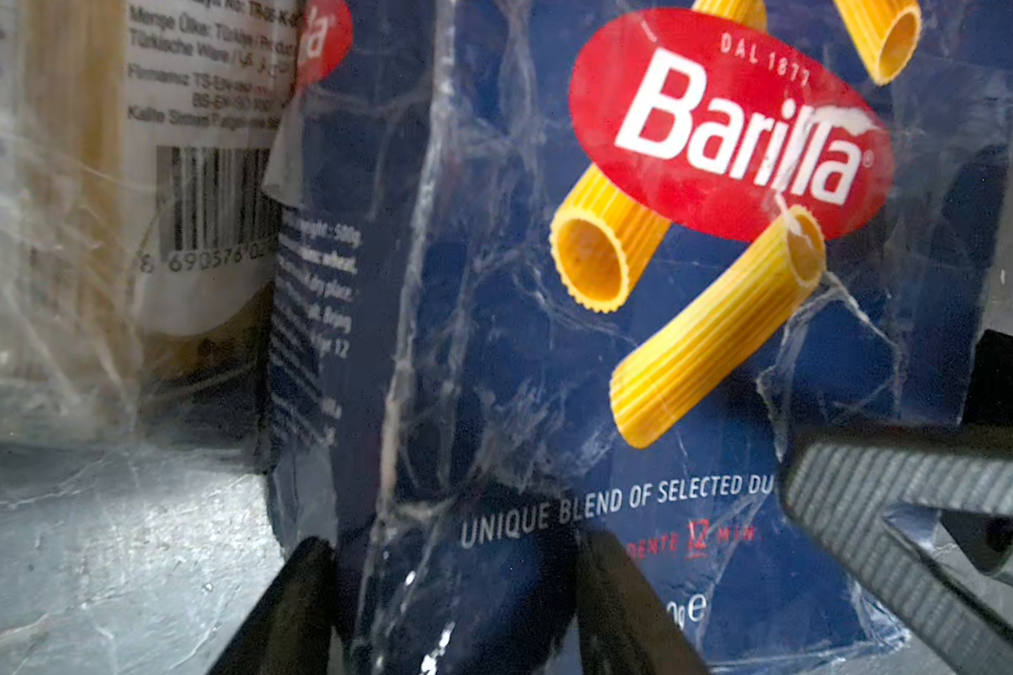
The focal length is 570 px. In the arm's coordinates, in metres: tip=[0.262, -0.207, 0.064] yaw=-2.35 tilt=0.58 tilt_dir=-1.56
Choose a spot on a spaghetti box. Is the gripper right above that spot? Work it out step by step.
Spaghetti box: pixel (640, 168)
Where the gripper would land: (452, 579)
Error right in the picture ≈ 0.031 m
Error up in the picture ≈ 0.064 m
Picture right, in the arm's axes = (cos(yaw), sin(yaw)) = (cos(-2.35), sin(-2.35)) = (-0.703, -0.711)
Picture up, in the arm's axes = (-sin(yaw), cos(yaw)) = (0.711, -0.703)
Move = error right × picture right + error up × picture up = 0.031 × (-0.703, -0.711) + 0.064 × (0.711, -0.703) = (0.024, -0.067) m
Target = tip + move = (0.262, -0.207) + (0.024, -0.067) = (0.286, -0.274) m
Distance to move = √(0.024² + (-0.067)²) = 0.071 m
Lined up (within 0.02 m)? 0.071 ≥ 0.02, so no
